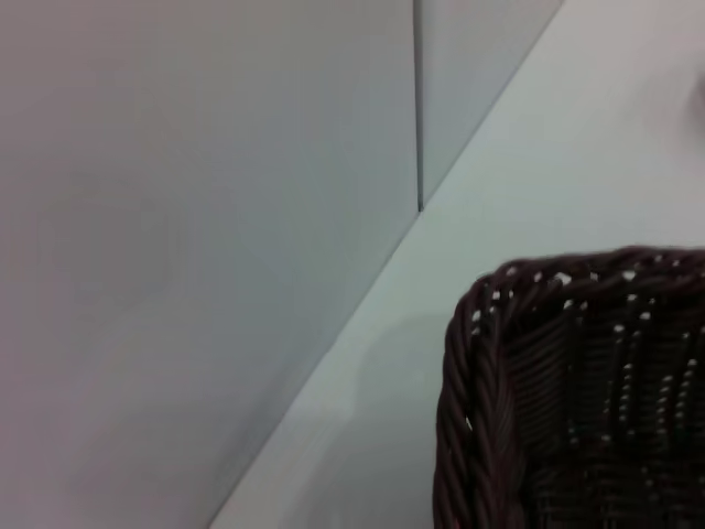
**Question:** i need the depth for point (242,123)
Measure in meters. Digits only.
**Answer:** 0.179

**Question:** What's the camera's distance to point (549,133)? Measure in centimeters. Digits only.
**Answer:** 37.9

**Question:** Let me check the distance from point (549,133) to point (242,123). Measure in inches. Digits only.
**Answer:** 9.7

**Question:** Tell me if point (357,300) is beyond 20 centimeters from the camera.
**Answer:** yes

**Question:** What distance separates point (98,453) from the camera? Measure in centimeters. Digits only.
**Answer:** 18.9

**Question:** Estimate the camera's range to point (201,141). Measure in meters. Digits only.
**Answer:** 0.167

